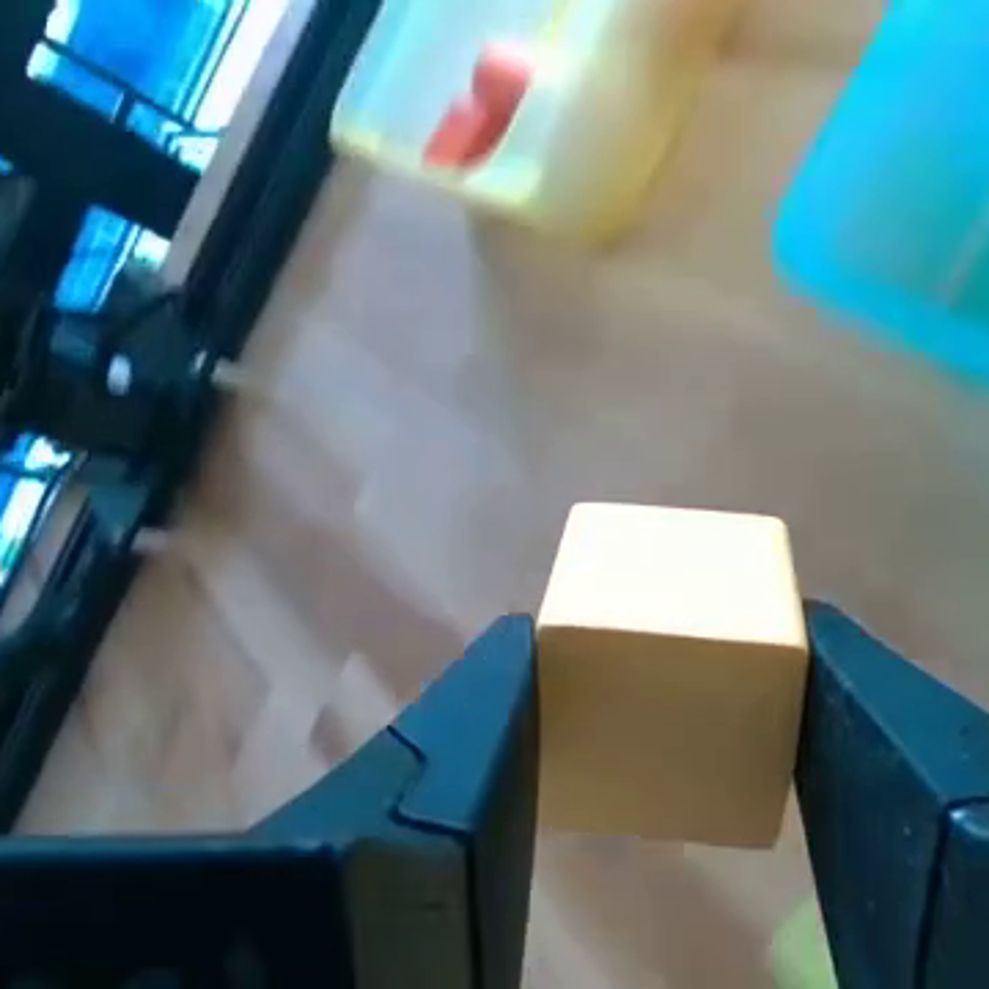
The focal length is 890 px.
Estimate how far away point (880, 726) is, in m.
0.074
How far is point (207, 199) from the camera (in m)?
0.612
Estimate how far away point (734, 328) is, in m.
0.284
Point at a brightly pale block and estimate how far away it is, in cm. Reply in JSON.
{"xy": [671, 635], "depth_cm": 9.2}
